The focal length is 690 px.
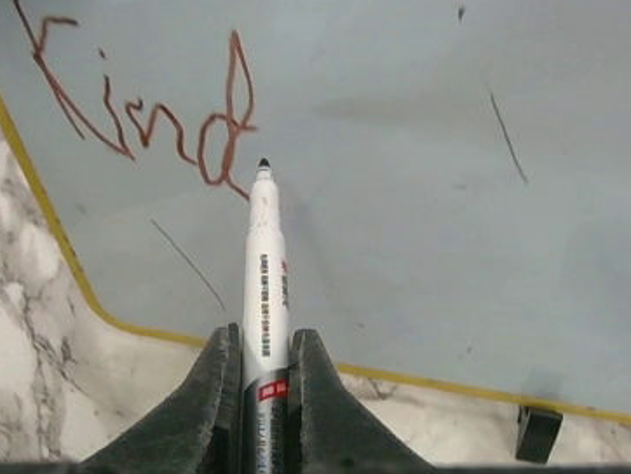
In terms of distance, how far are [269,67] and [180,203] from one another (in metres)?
0.076

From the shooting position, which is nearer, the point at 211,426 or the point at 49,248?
the point at 211,426

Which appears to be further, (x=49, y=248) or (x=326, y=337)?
(x=49, y=248)

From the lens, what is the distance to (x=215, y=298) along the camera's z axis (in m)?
0.297

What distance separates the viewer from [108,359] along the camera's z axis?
344 millimetres

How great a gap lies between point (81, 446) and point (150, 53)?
7.88 inches

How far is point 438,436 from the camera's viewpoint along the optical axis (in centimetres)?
30.5

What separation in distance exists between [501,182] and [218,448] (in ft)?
0.502

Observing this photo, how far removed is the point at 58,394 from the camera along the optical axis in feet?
1.106

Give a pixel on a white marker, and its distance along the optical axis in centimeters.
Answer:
(264, 270), 15.4 centimeters

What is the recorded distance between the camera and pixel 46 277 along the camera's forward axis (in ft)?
1.237

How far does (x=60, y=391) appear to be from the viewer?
0.338 meters

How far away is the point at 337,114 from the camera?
0.212 meters

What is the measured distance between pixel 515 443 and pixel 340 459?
0.244m

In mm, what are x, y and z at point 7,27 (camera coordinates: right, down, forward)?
(-98, -67, 218)

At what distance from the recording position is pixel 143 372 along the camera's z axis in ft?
1.111

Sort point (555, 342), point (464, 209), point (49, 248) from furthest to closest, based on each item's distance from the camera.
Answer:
point (49, 248), point (555, 342), point (464, 209)

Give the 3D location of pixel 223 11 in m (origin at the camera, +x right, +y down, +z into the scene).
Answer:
(-0.026, -0.064, 0.196)
